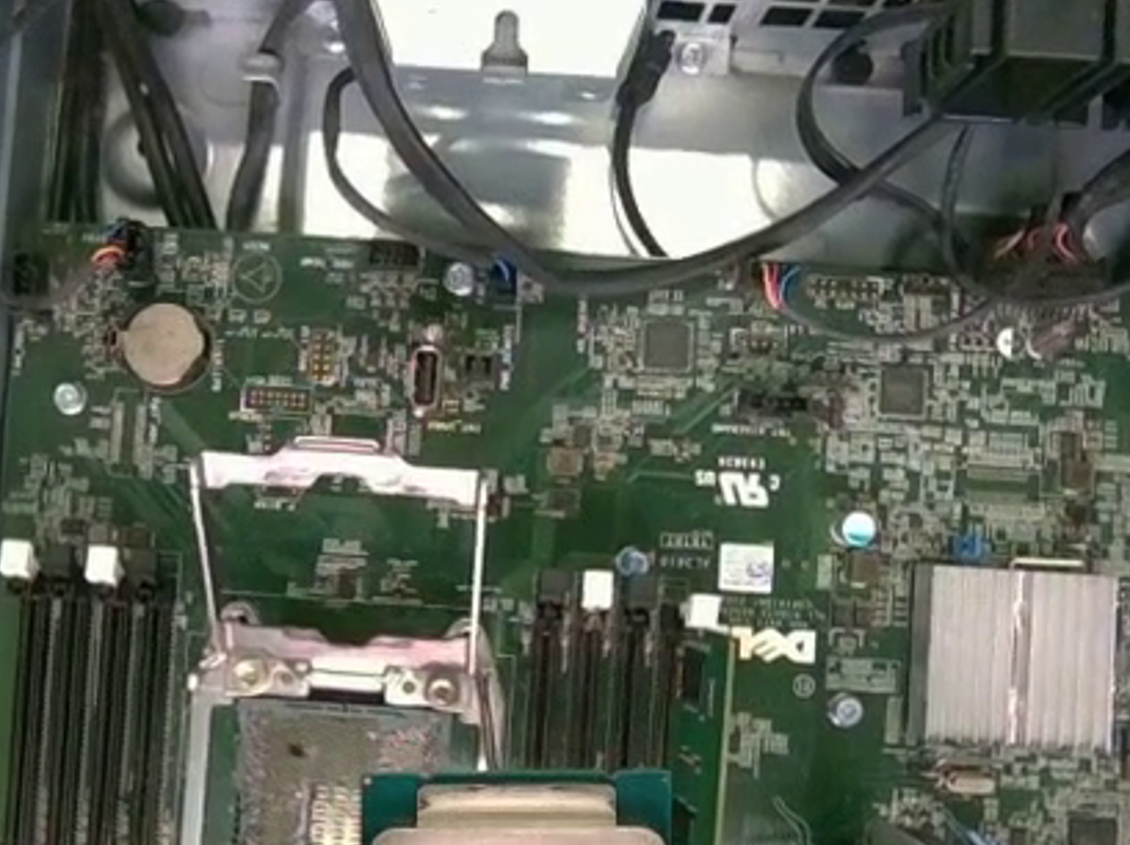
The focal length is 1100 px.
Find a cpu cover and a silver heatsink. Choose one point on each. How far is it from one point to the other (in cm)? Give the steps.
Cpu cover: at (343, 669), depth ≈ 26.2 cm
Silver heatsink: at (1015, 655), depth ≈ 25.4 cm
Difference in the image plane ≈ 15.7 cm
Depth difference = 26.2 − 25.4 = 0.8 cm
Straight-line distance = √(difference in the image plane² + depth difference²) = √(15.7² + 0.8²) = 15.7 cm
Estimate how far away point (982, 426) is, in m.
0.267
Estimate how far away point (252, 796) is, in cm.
26.4
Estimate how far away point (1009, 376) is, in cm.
26.7
